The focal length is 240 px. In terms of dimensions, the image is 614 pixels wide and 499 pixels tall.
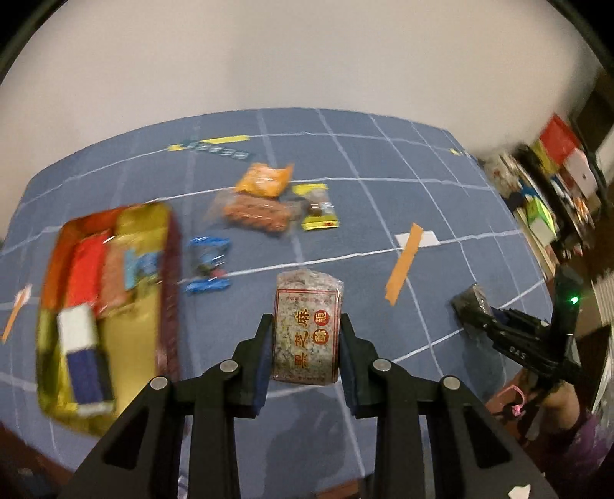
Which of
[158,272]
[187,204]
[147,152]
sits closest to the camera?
[158,272]

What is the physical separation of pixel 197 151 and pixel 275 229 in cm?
21.4

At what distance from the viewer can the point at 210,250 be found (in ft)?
0.791

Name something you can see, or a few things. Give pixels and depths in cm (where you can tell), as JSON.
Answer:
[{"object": "cluttered shelf", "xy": [553, 191]}, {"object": "blue-wrapped candy", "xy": [207, 261], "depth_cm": 23.2}, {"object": "yellow-edged packet", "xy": [318, 209], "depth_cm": 27.1}, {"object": "sesame candy packet", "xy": [307, 326], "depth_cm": 10.4}, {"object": "gold-lined tin", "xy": [134, 222], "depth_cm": 22.4}, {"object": "orange packet", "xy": [265, 179], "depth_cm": 27.7}]

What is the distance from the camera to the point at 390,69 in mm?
367

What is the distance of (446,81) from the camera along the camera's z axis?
386mm

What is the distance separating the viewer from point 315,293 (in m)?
0.106

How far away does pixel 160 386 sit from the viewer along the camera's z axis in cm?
6.0

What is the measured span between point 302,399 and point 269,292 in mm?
110

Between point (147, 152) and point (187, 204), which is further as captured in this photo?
point (147, 152)

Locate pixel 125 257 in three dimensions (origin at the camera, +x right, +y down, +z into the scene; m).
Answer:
(-0.194, -0.004, 0.200)

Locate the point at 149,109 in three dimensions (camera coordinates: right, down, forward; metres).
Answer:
(-0.314, -0.304, 0.324)

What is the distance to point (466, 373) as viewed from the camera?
0.218 metres

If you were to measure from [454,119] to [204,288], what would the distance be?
29.58 inches

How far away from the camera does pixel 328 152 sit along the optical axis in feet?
1.196

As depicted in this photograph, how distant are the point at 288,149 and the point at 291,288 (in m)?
0.312

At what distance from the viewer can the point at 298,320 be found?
0.105 metres

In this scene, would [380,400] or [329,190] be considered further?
[329,190]
